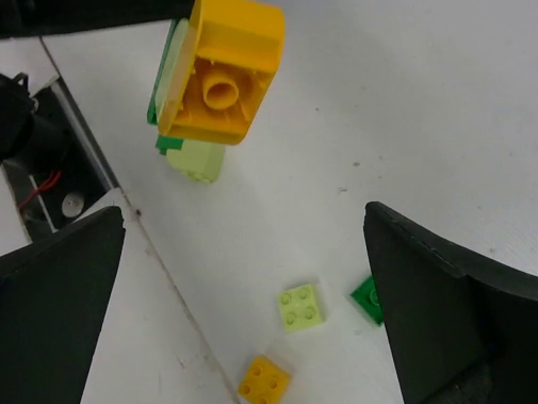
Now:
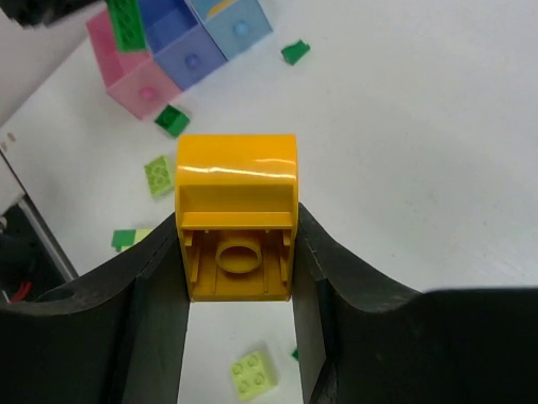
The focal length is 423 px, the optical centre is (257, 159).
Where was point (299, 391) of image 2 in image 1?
[350, 332]
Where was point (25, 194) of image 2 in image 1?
[59, 77]
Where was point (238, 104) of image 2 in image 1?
[315, 12]
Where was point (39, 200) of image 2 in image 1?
[76, 87]
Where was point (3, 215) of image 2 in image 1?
[35, 96]
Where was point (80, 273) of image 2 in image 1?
[116, 171]
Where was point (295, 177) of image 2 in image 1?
moved
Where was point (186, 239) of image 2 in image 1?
on the gripper
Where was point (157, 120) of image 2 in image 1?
hidden
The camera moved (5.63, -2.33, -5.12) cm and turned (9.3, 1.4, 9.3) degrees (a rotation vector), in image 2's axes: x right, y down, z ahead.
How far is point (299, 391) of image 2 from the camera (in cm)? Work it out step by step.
Match in image 1: (350, 332)
Lens distortion: small
Corrected for the turn = (350, 332) rotated by (-9.3, -1.4, -9.3) degrees = (381, 398)
Disparity in x = 381 - 299 = 82 px
Pixels from centre = 381 - 257 = 124 px
Depth = (focal length * move right - pixels from centre * move ahead) / disparity = (423 * 5.63 - 124 * (-5.12)) / 82 = (2381.49 - (-634.88)) / 82 = 3016.37 / 82 = 36.8 cm
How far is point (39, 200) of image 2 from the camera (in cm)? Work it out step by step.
Match in image 1: (76, 87)
Lens distortion: small
Corrected for the turn = (76, 87) rotated by (-9.3, -1.4, -9.3) degrees = (62, 187)
Disparity in x = 62 - 39 = 23 px
Pixels from centre = 62 - 257 = -195 px
Depth = (focal length * move right - pixels from centre * move ahead) / disparity = (423 * 5.63 - (-195) * (-5.12)) / 23 = (2381.49 - 998.4) / 23 = 1383.09 / 23 = 60.1 cm
